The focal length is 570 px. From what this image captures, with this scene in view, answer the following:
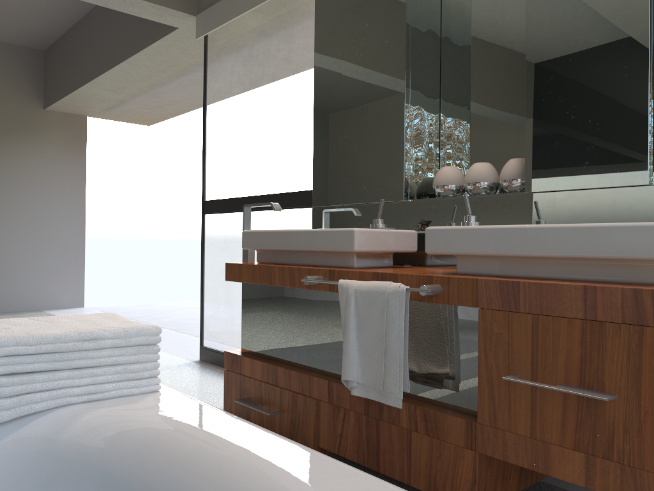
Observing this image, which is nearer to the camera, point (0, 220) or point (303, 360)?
point (303, 360)

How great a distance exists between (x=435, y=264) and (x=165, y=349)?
2657mm

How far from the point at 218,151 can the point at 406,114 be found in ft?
14.0

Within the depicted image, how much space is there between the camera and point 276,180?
5650mm

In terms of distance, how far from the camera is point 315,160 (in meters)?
2.83

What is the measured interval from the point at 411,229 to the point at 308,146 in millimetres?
3186

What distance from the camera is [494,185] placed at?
2158mm

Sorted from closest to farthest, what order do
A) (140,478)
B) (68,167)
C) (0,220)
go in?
(140,478) < (0,220) < (68,167)

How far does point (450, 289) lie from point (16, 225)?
6112 mm

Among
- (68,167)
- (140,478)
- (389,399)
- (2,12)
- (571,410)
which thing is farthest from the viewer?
(68,167)

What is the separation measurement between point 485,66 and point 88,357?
196 cm

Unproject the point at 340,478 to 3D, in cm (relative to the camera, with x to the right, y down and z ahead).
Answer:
(2, 30, 71)

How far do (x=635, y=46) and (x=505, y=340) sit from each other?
0.97m

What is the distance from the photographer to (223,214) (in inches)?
243

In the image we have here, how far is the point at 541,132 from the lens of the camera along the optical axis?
6.27 feet

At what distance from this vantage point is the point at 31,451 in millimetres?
929

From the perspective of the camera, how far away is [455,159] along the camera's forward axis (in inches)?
96.9

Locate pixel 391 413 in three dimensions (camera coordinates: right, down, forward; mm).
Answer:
(205, 555, 1808)

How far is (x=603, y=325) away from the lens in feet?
4.32

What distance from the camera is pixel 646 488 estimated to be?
1.24 meters

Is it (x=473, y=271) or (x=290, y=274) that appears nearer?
(x=473, y=271)

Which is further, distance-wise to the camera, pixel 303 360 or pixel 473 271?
pixel 303 360

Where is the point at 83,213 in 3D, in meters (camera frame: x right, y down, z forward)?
(-2.95, -0.31, 6.85)
